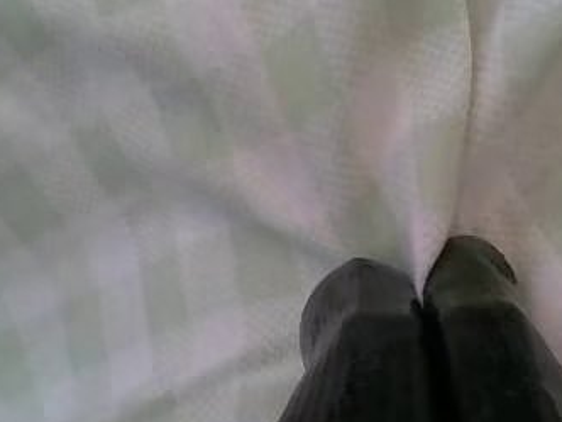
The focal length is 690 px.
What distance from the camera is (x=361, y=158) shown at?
0.300ft

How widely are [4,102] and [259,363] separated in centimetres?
5.6

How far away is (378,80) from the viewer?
0.290 feet

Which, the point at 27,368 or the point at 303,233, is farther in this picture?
the point at 27,368

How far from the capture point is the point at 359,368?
64 mm

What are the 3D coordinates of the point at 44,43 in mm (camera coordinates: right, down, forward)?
(-33, -24, 104)

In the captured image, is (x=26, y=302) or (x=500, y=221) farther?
(x=26, y=302)

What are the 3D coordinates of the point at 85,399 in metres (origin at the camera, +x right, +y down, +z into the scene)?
(-0.032, 0.031, 0.116)

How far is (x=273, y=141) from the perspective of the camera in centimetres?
9.6

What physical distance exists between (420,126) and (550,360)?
0.115 ft

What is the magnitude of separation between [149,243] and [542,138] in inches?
2.47

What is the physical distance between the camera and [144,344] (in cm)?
11.3

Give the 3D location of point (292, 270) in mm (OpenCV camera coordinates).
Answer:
(2, 9, 102)

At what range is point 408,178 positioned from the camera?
87 mm

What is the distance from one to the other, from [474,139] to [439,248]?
1.6 cm

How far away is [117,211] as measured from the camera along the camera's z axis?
0.114 m

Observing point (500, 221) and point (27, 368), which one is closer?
point (500, 221)

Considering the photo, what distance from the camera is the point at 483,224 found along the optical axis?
93mm

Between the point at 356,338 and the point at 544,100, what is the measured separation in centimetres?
4.5

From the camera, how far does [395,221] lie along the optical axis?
89mm
